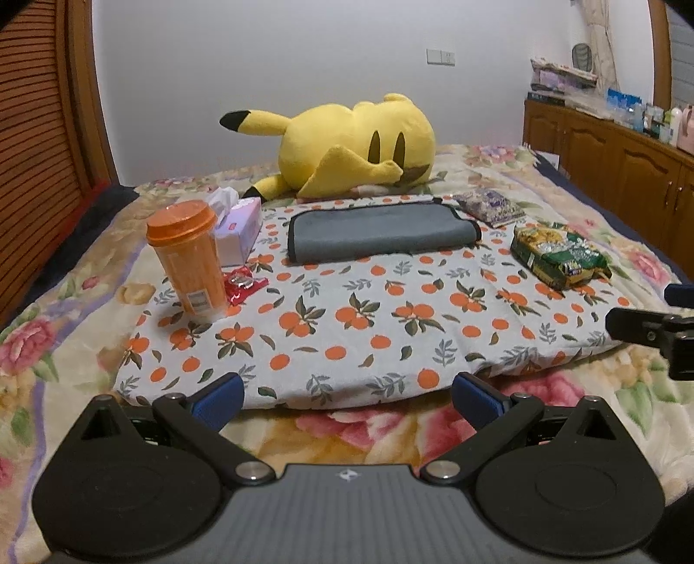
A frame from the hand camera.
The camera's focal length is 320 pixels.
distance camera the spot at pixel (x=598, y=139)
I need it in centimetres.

Approx. 107.3 cm.

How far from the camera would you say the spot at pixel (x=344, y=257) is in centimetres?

Approx. 47.0 cm.

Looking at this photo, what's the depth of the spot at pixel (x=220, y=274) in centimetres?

Approx. 36.3 cm.

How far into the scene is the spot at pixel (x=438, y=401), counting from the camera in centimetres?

Approx. 29.9 cm.

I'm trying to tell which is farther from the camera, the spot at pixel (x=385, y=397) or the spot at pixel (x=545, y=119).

The spot at pixel (x=545, y=119).

